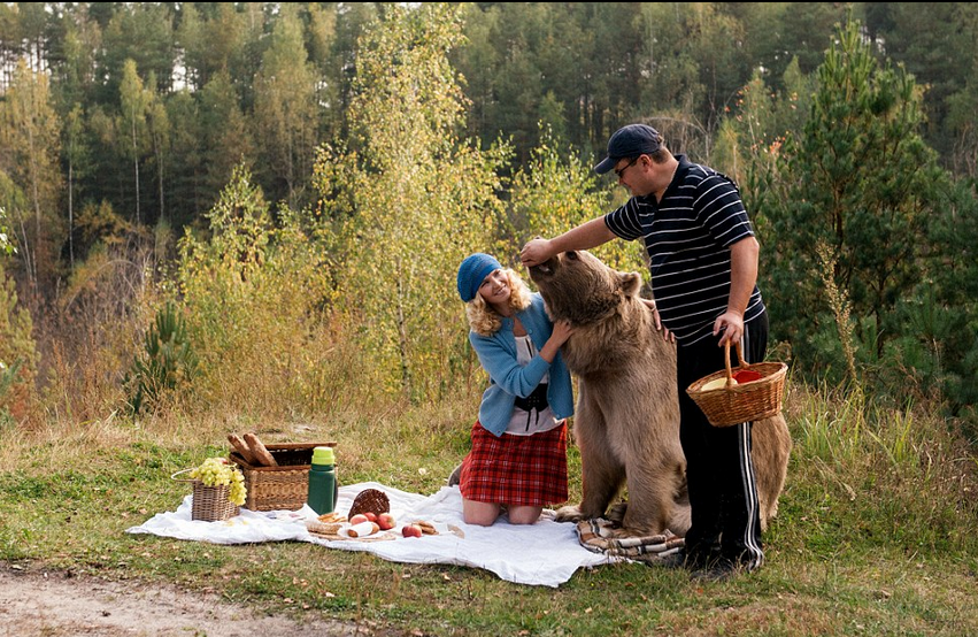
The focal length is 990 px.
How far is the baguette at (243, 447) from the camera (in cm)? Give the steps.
Edge pixels: (231, 433), (252, 464)
Physical size ~ 20.7 cm
Size in pixels = sqrt((252 - 231)**2 + (464 - 433)**2) = 37 px
Distance from the camera = focal length * physical size / size in pixels = 990 * 20.7 / 37 = 553.9 cm
